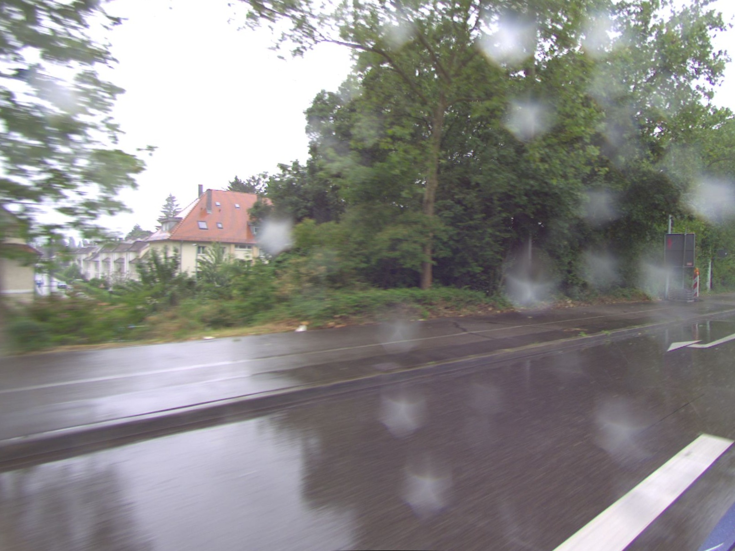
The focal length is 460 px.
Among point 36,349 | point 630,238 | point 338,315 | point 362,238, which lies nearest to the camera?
point 36,349

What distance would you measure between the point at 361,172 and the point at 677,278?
2264 centimetres

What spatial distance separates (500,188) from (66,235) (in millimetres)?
10205

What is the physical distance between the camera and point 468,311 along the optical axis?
13.0 metres

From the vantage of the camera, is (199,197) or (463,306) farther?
(199,197)

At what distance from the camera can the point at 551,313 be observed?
44.2 ft

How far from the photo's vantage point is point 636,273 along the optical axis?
23.0 meters

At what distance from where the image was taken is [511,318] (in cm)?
1233

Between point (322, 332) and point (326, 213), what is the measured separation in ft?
44.4

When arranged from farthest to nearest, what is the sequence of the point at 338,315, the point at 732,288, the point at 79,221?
the point at 732,288 > the point at 338,315 > the point at 79,221

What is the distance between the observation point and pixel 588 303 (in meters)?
17.3

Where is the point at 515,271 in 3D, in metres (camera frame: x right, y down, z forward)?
(5.45, -0.15, 16.51)

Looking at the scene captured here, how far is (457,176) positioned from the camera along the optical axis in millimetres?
15225

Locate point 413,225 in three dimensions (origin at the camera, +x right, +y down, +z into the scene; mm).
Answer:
(1234, -1290, 12095)

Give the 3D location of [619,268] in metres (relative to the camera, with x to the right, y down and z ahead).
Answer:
(11.60, -0.31, 20.49)

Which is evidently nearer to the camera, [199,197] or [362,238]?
[362,238]

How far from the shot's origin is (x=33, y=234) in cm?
843

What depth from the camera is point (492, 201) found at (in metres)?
13.9

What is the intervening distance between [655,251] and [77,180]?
2693 centimetres

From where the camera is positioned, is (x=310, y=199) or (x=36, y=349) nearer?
(x=36, y=349)

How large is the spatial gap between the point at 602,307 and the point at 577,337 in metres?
7.45

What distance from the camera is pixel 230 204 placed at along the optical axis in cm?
5758

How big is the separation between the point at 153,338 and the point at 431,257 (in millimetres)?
8601
